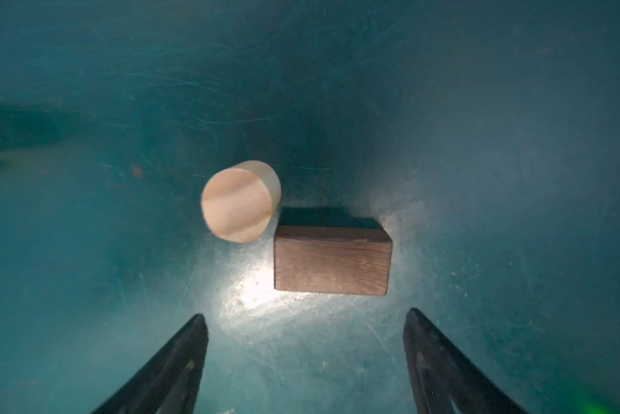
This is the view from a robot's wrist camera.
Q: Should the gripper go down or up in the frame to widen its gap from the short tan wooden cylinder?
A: down
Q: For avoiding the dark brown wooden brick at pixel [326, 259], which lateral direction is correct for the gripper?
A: left
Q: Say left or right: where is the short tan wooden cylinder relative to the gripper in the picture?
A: left
